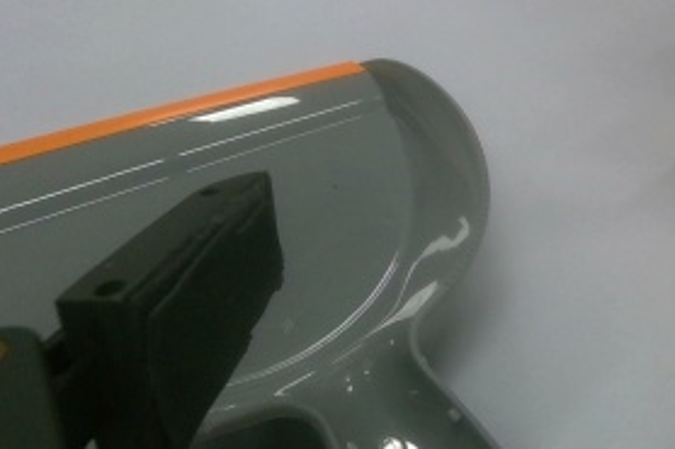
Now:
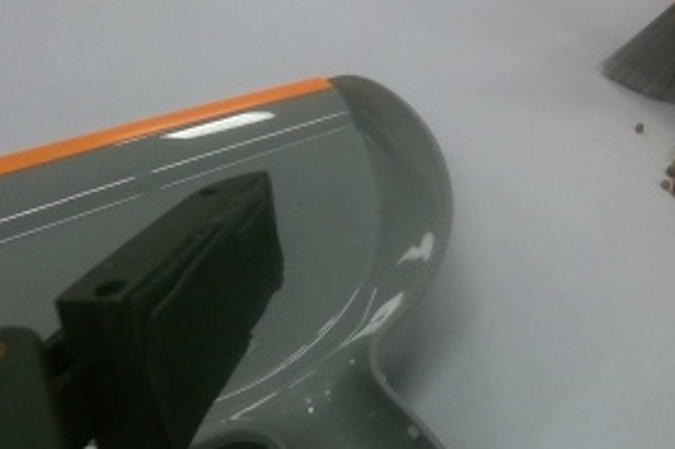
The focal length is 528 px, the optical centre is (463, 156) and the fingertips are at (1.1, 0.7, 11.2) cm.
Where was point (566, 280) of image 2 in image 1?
[602, 268]
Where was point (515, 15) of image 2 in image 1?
[552, 1]
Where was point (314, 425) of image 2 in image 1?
[354, 403]
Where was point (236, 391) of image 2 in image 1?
[274, 369]
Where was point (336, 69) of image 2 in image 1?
[370, 52]
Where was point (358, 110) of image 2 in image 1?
[390, 94]
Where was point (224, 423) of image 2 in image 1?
[266, 399]
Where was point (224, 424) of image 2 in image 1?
[266, 400]
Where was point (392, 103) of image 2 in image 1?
[425, 87]
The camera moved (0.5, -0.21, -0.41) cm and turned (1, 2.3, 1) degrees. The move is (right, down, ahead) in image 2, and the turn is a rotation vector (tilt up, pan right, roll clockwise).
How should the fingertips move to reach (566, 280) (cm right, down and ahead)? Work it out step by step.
In image 1: (602, 268)
Lens distortion: small
Without the rotation = (602, 268) rotated by (-1, -2.3, -1) degrees = (582, 274)
Parallax in x = 582 − 566 = 16 px
Pixels from centre = 582 − 463 = 119 px
Depth = (focal length × move right − pixels from centre × move ahead) ÷ parallax = (528 × 0.5 − 119 × (-0.41)) ÷ 16 = (264 − (-48.79)) ÷ 16 = 312.79 ÷ 16 = 19.5 cm
Right of the camera = (x − centre x) × depth ÷ focal length = (566 − 463) × 19.5 ÷ 528 = 3.8 cm
Down from the camera = (y − centre y) × depth ÷ focal length = (280 − 156) × 19.5 ÷ 528 = 4.6 cm
Offset = (right, down, depth) − fingertips = (3.8, 4.6, 19.5) − (1.1, 0.7, 11.2) = (2.7, 3.9, 8.3) cm
If I closed now, would that point be between the fingertips? no
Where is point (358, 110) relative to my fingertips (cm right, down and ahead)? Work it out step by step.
In image 1: (390, 94)
Lens distortion: small
Without the rotation = (390, 94) rotated by (-1, -2.3, -1) degrees = (367, 104)
Parallax in x = 367 − 358 = 9 px, too small to triangulate
Estimated depth ≈ 22.9 cm
Right of the camera = (x − centre x) × depth ÷ focal length = (358 − 463) × 22.9 ÷ 528 = -4.6 cm
Down from the camera = (y − centre y) × depth ÷ focal length = (110 − 156) × 22.9 ÷ 528 = -2.0 cm
Offset = (right, down, depth) − fingertips = (-4.6, -2.0, 22.9) − (1.1, 0.7, 11.2) = (-5.7, -2.7, 11.7) cm
If I closed now, would that point be between the fingertips? no
